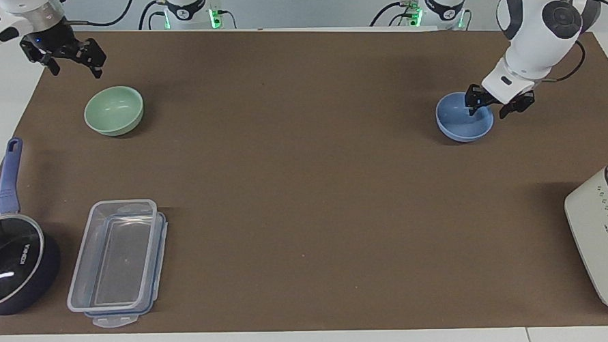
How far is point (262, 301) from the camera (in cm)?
81.5
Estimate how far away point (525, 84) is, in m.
0.805
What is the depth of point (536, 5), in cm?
73.8
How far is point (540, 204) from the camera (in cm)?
94.2
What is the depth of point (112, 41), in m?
1.209
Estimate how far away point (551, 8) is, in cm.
71.2
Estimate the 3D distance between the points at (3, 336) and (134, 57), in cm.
69.5
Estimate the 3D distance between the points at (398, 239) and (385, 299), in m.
0.125
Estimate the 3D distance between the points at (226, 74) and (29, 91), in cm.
51.1
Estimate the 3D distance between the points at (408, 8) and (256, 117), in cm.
71.1
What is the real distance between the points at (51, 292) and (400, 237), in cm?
70.1
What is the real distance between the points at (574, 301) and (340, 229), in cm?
47.6
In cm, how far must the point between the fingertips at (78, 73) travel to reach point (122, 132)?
17.2
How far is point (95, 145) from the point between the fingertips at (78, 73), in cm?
19.5
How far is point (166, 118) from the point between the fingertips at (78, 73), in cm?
22.8
